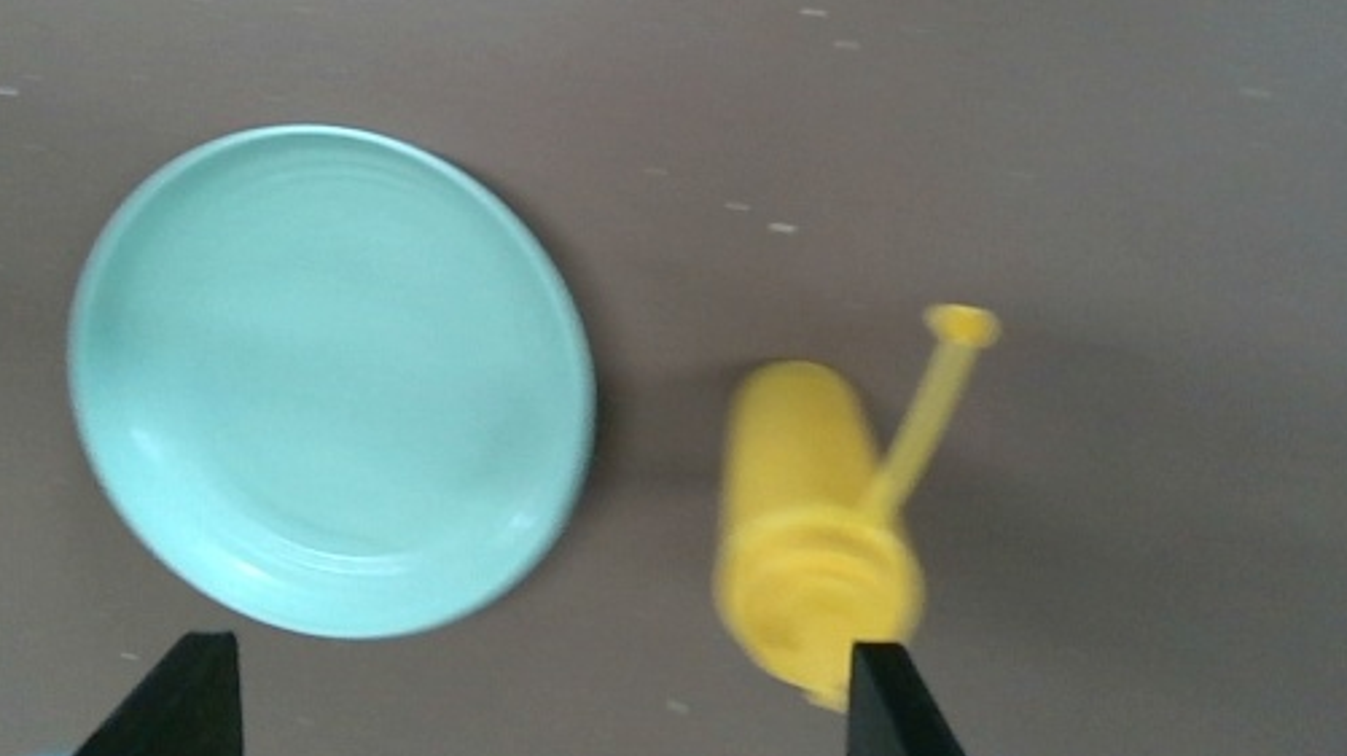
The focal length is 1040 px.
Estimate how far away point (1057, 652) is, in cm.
40.4
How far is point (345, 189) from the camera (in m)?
0.386
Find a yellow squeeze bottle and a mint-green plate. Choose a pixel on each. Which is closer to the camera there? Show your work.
Yellow squeeze bottle: pixel (815, 577), depth ≈ 25.1 cm
Mint-green plate: pixel (332, 367), depth ≈ 40.6 cm
Depths: 25.1 < 40.6
Closer to the camera: yellow squeeze bottle
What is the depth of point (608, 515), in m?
0.413
